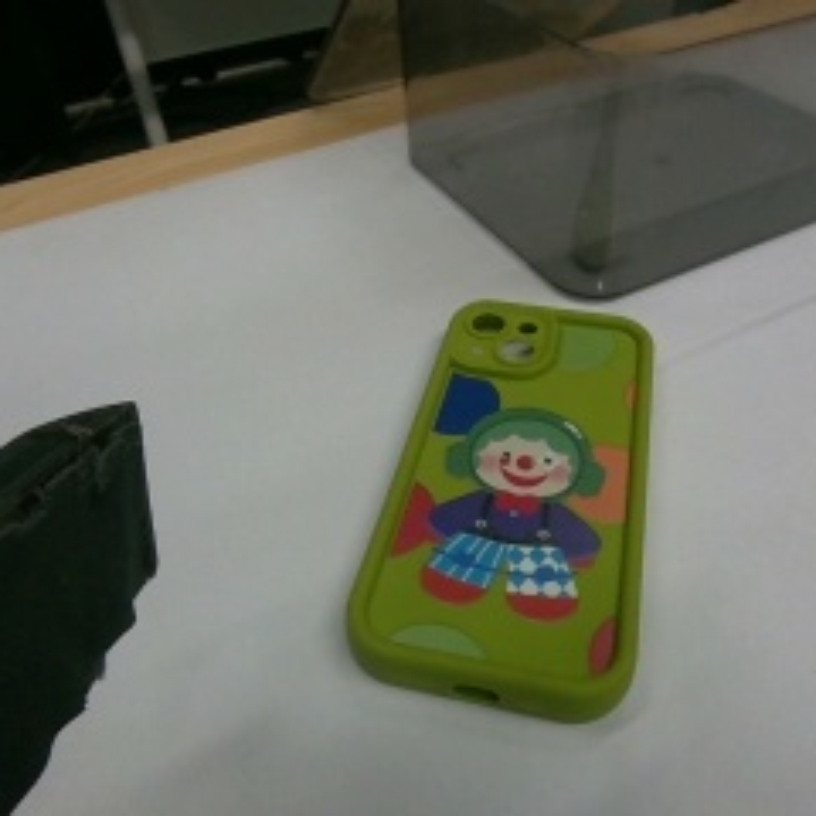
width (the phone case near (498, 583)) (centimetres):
7.4
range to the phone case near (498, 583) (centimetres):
20.0
